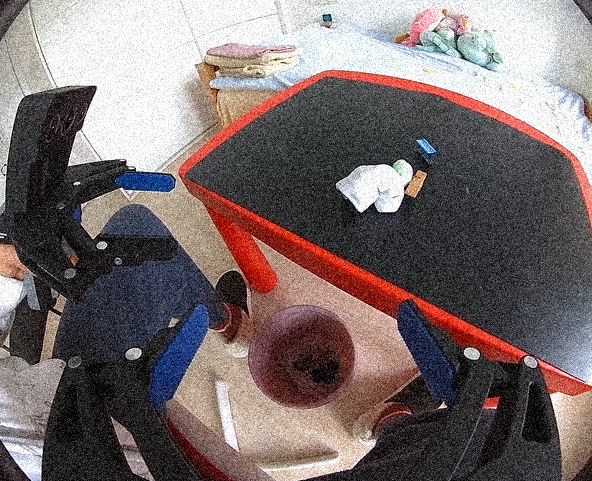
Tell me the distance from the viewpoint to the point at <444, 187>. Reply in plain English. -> The distance from the camera to the point at <444, 187> is 24.1 centimetres.
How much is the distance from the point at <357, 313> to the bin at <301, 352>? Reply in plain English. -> The distance separating the point at <357, 313> and the bin at <301, 352> is roughly 18.8 centimetres.
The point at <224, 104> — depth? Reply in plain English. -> The point at <224, 104> lies at roughly 96.3 centimetres from the camera.
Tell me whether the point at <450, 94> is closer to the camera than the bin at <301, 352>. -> yes
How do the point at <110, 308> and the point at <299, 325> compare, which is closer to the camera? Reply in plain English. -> In the comparison between the point at <110, 308> and the point at <299, 325>, the closer to the camera is the point at <110, 308>.
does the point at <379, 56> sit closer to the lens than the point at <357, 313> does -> no
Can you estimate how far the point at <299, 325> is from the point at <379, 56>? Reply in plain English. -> The distance of the point at <379, 56> from the point at <299, 325> is about 111.1 centimetres.
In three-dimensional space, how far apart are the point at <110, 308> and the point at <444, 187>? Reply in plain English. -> From the point at <110, 308> to the point at <444, 187> it is 42.1 centimetres.
